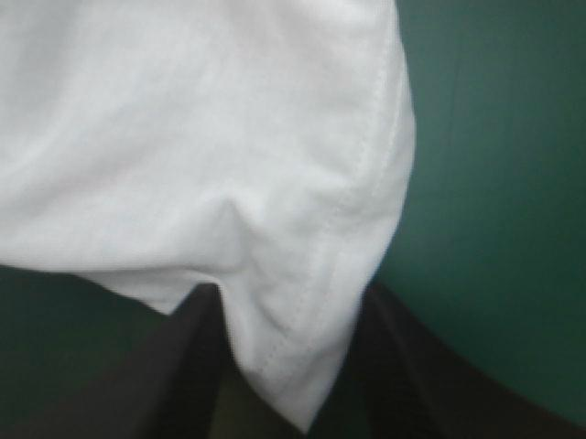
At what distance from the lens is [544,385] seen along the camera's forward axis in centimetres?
11.8

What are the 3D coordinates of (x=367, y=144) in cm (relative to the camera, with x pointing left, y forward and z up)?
(-1.8, 10.7, 1.3)

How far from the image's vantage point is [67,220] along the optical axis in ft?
0.348

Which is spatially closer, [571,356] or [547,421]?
[547,421]

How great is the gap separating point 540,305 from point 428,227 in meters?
0.035

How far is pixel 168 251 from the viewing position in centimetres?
10.5

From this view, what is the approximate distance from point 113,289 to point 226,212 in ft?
0.107

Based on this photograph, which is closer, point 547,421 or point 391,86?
point 547,421

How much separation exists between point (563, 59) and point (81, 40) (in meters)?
0.116

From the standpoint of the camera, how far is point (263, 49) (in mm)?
108

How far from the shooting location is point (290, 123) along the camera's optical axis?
4.28 inches

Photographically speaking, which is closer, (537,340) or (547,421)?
(547,421)

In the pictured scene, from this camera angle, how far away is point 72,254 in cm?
10.4

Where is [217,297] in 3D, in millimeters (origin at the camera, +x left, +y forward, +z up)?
(17, 110, -24)

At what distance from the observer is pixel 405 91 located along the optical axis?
108mm

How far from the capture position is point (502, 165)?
11.3 centimetres

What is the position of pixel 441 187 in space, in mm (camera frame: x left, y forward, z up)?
(-38, 113, 2)

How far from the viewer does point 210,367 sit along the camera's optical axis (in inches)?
4.05

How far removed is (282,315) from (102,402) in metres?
0.048

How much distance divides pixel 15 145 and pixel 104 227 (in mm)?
29

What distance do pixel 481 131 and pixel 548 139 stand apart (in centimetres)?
1.7
